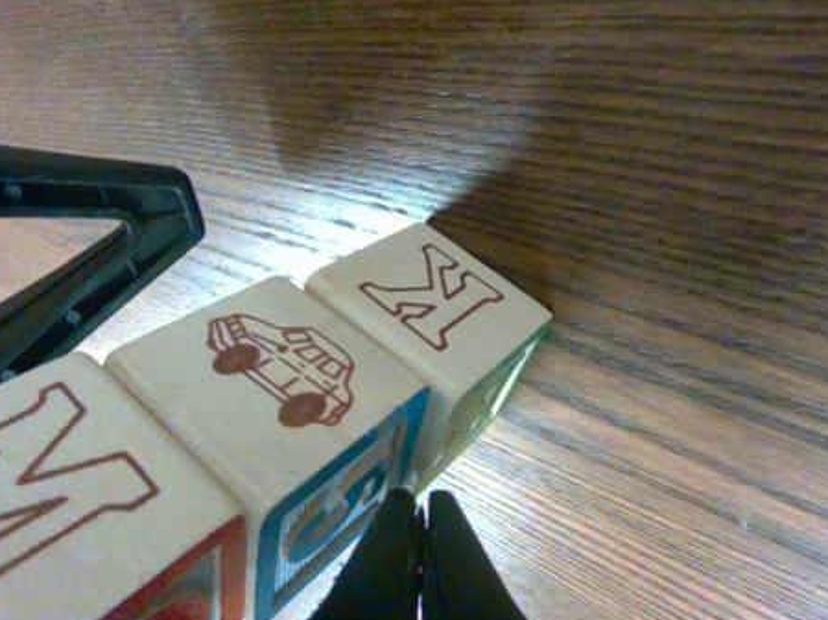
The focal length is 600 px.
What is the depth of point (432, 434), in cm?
9.0
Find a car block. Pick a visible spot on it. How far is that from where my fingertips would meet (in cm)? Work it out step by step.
Where the fingertips would meet: pixel (415, 518), depth ≈ 9.5 cm
Car block: pixel (284, 384), depth ≈ 7.9 cm
Forward = object depth - fingertip depth = 7.9 - 9.5 = -1.6 cm
Right of the fingertips ≈ -1.7 cm
Down from the fingertips ≈ -2.3 cm
Straight-line distance = √(forward² + right² + down²) = √((-1.6)² + (-1.7)² + (-2.3)²) = 3.3 cm
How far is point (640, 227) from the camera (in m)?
0.087
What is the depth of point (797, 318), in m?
0.079
